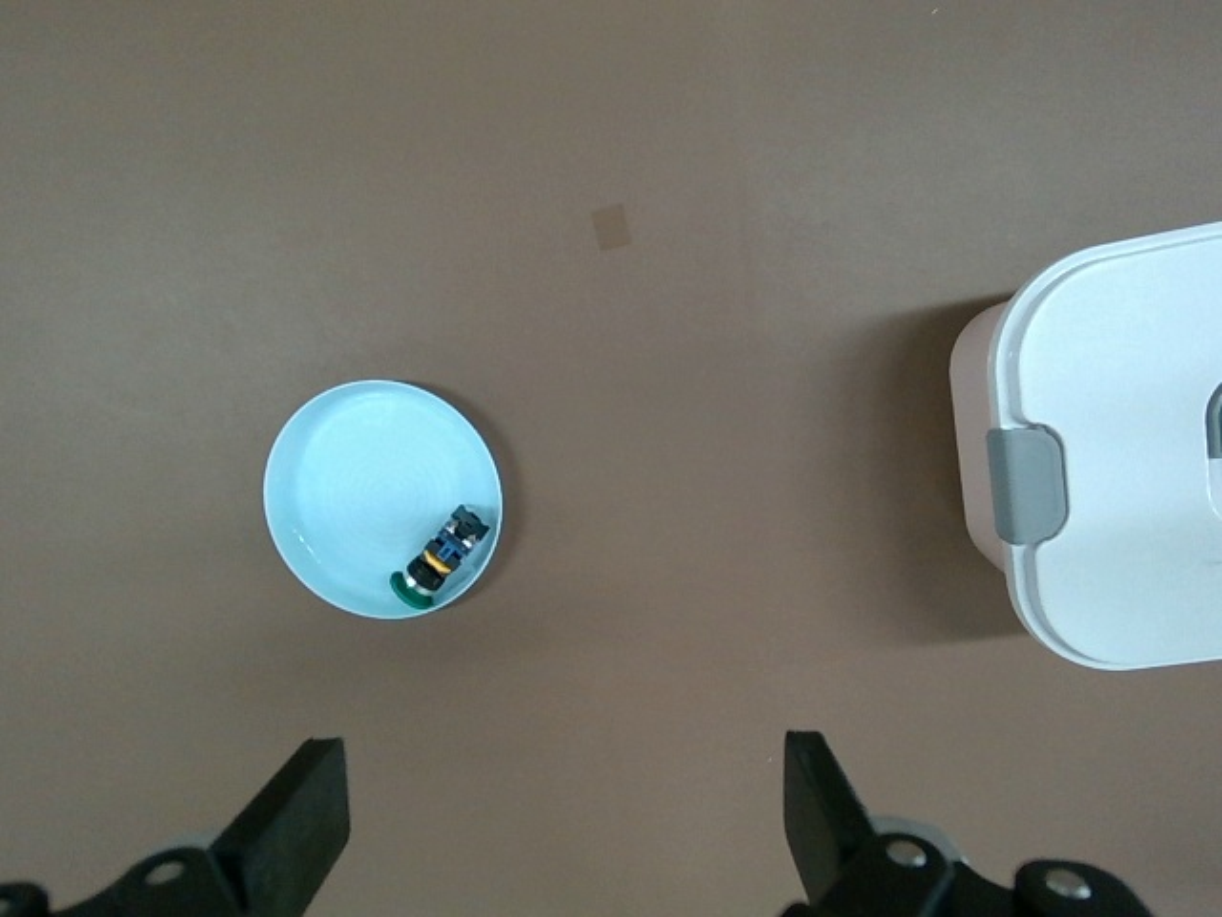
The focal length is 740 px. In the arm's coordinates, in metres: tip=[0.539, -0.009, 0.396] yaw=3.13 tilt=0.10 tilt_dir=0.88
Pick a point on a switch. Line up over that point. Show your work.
Switch: pixel (438, 556)
Where the gripper would land: (636, 460)
Error right in the picture ~ -0.146 m
Error up in the picture ~ -0.064 m
Picture right, in the arm's axes = (cos(yaw), sin(yaw)) = (cos(3.13), sin(3.13)) = (-1.000, 0.012)
Picture up, in the arm's axes = (-sin(yaw), cos(yaw)) = (-0.012, -1.000)
Move = error right * picture right + error up * picture up = -0.146 * (-1.000, 0.012) + (-0.064) * (-0.012, -1.000) = (0.147, 0.062) m
Target = tip + move = (0.539, -0.009) + (0.147, 0.062) = (0.686, 0.053) m
Distance to move = sqrt(0.147**2 + 0.062**2) = 0.160 m
Lined up already (within 0.02 m)? 0.160 >= 0.02, so no
